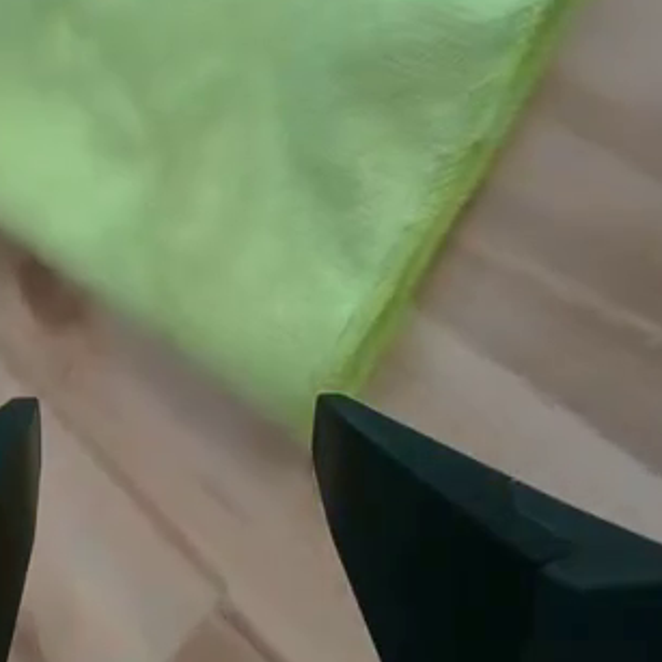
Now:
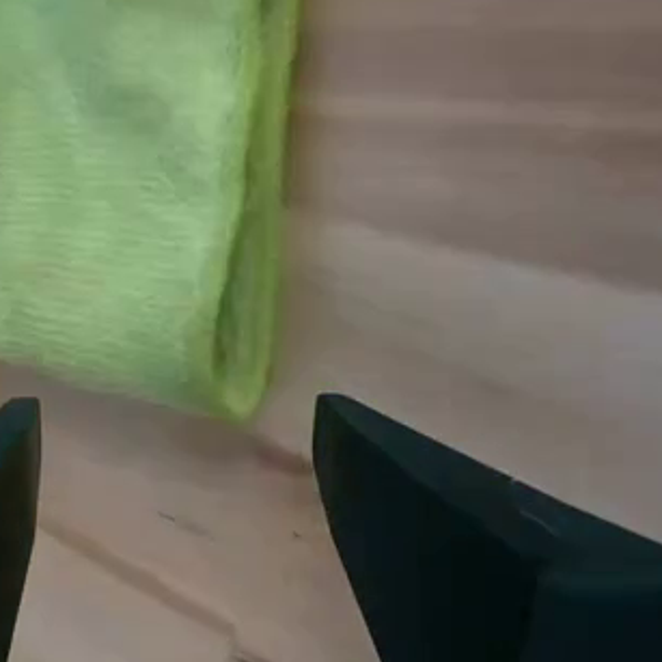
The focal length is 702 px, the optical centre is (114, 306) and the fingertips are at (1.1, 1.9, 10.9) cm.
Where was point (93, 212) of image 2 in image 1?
[261, 242]
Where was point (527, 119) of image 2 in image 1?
[619, 316]
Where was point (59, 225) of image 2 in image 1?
[227, 239]
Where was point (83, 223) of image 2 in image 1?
[249, 247]
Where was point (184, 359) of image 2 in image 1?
[303, 386]
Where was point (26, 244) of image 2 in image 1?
[192, 240]
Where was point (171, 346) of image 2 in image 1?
[296, 373]
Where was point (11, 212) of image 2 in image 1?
[187, 209]
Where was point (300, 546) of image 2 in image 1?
[319, 549]
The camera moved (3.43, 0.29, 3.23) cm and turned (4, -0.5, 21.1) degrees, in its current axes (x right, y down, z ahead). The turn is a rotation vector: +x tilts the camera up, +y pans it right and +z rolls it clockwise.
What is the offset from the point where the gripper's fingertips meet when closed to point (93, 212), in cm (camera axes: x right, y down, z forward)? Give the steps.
Same point in image 1: (261, 242)
Lens distortion: small
With the camera's turn undone = (261, 242) rotated by (-4, 0.5, -21.1) degrees = (242, 241)
Parallax in x = 242 - 93 = 149 px
Pixels from centre = 242 - 114 = 128 px
Depth = (focal length * move right - pixels from centre * move ahead) / parallax = (702 * 3.43 - 128 * 3.23) / 149 = (2407.86 - 413.44) / 149 = 1994.42 / 149 = 13.4 cm
Right of the camera = (x - centre x) * depth / focal length = (93 - 114) * 13.4 / 702 = -0.4 cm
Down from the camera = (y - centre y) * depth / focal length = (212 - 306) * 13.4 / 702 = -1.8 cm
Offset = (right, down, depth) - fingertips = (-0.4, -1.8, 13.4) - (1.1, 1.9, 10.9) = (-1.5, -3.7, 2.5) cm
Between the fingers? no
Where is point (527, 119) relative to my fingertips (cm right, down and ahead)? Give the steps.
Same point in image 1: (619, 316)
Lens distortion: small
With the camera's turn undone = (619, 316) rotated by (-4, 0.5, -21.1) degrees = (604, 180)
Parallax in x = 604 - 527 = 77 px
Pixels from centre = 604 - 114 = 490 px
Depth = (focal length * move right - pixels from centre * move ahead) / parallax = (702 * 3.43 - 490 * 3.23) / 77 = (2407.86 - 1582.7) / 77 = 825.16 / 77 = 10.7 cm
Right of the camera = (x - centre x) * depth / focal length = (527 - 114) * 10.7 / 702 = 6.3 cm
Down from the camera = (y - centre y) * depth / focal length = (119 - 306) * 10.7 / 702 = -2.9 cm
Offset = (right, down, depth) - fingertips = (6.3, -2.9, 10.7) - (1.1, 1.9, 10.9) = (5.2, -4.8, -0.2) cm
Between the fingers? no
